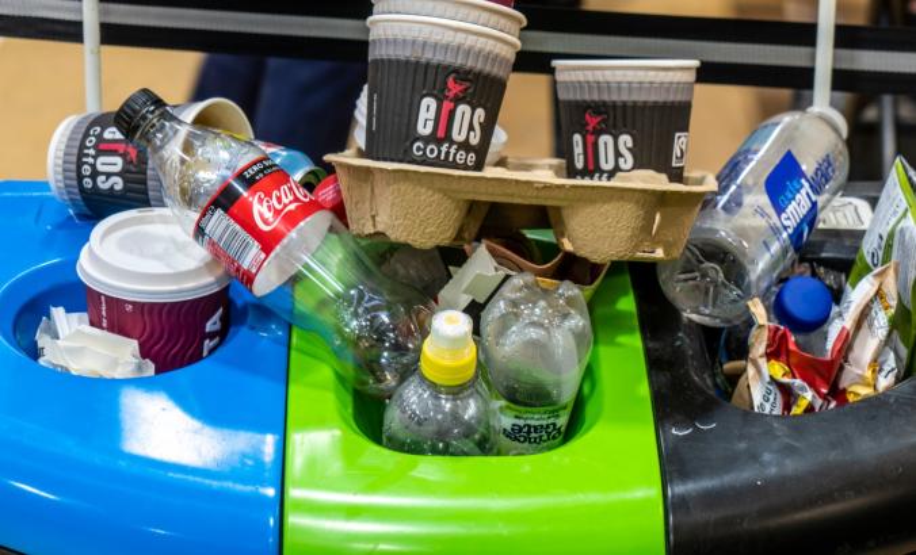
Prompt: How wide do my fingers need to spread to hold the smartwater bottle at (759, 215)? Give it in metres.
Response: 0.063 metres

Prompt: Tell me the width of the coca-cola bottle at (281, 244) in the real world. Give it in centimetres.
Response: 6.2 centimetres

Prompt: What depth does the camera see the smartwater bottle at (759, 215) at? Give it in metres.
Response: 0.945 metres

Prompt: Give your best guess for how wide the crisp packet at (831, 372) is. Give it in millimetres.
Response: 108 millimetres

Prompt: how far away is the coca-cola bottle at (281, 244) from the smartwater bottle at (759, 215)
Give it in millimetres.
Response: 289 millimetres

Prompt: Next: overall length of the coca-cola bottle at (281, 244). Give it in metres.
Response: 0.222 metres

